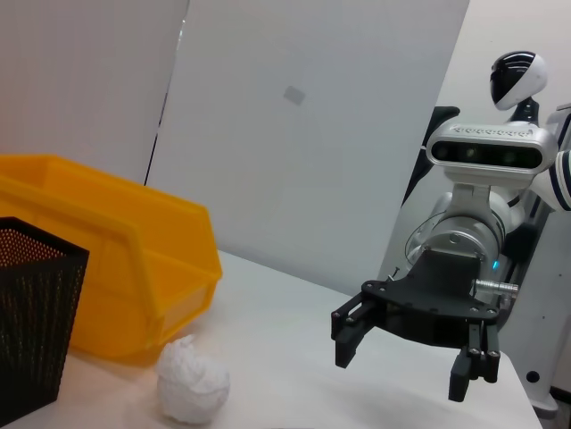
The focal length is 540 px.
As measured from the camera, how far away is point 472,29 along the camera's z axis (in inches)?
92.59

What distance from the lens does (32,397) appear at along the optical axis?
35.4 cm

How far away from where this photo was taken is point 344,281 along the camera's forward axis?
854mm

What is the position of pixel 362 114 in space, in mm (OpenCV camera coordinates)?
(124, -154, 818)

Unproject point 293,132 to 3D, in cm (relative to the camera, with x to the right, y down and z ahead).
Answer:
(2.2, -13.0, 83.7)

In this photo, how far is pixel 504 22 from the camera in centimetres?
233.1

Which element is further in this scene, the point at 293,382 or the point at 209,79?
the point at 209,79

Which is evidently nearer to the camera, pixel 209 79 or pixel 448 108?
pixel 209 79

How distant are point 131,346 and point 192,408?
0.077m

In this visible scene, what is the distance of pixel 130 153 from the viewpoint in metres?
0.818

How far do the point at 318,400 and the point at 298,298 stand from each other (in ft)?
0.831

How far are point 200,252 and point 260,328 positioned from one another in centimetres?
12.0

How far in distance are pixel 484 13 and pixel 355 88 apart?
1.830 metres

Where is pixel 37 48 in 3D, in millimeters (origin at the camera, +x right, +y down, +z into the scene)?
(-247, -172, 562)

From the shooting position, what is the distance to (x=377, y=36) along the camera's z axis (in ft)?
2.629

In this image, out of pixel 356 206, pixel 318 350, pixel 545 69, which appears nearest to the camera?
pixel 318 350

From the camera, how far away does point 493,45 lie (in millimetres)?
2347

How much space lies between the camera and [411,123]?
0.810 m

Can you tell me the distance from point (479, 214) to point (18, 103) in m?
0.464

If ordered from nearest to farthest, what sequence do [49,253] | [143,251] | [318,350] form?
1. [49,253]
2. [143,251]
3. [318,350]

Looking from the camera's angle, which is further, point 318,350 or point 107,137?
point 107,137

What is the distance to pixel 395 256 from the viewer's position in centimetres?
246.2

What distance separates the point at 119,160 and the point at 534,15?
2145 mm
